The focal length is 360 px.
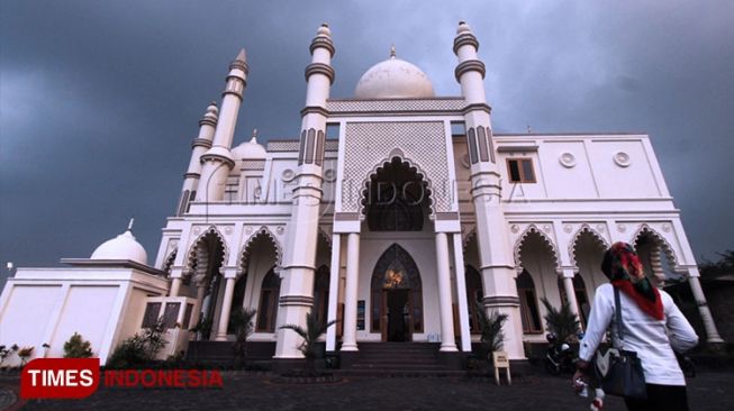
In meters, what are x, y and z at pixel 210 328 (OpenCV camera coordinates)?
(-5.50, 4.33, 12.67)

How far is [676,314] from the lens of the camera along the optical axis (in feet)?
6.66

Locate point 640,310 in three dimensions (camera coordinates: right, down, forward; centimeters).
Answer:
(148, 57, 195)

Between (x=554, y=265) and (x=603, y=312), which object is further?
(x=554, y=265)

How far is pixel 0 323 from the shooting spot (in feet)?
33.4

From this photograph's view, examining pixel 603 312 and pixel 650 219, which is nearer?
pixel 603 312

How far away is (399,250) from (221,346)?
6.86 metres

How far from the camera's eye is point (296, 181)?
11586 millimetres

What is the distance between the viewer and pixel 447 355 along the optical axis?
9.36 meters

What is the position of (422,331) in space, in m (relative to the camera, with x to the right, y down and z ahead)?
(1.93, 4.43, 12.61)

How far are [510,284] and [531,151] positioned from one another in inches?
256

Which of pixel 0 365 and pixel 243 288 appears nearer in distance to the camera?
pixel 0 365

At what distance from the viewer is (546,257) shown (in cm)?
1353

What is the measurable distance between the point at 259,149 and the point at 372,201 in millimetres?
8321

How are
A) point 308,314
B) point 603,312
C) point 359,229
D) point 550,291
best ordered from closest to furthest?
point 603,312 < point 308,314 < point 359,229 < point 550,291

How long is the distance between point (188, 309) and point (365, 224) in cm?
679

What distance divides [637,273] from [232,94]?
1715cm

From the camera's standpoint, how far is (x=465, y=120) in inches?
482

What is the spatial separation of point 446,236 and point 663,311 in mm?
8962

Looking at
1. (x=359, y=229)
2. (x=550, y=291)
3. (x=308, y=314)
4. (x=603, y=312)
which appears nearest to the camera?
(x=603, y=312)

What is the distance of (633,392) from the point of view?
71.6 inches

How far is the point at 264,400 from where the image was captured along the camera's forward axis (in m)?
5.64

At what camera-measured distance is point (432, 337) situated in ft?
40.0
